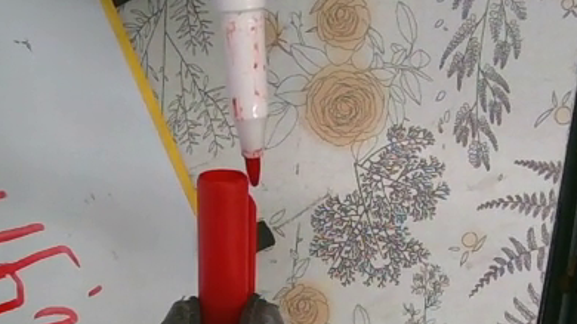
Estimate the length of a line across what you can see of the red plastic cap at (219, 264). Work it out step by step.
Actual size ≈ 1.2 cm
Edges: (198, 264), (253, 264)
Apparent size = 253 - 198 = 55 px
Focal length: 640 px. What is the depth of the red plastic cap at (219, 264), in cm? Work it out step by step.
Distance = focal length · actual size / apparent size = 640 · 1.2 / 55 = 14.0 cm
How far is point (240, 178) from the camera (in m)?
0.132
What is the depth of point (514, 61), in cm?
30.3
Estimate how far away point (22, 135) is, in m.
0.261
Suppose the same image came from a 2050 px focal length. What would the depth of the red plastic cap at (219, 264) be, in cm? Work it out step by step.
Distance = focal length · actual size / apparent size = 2050 · 1.2 / 55 = 44.7 cm
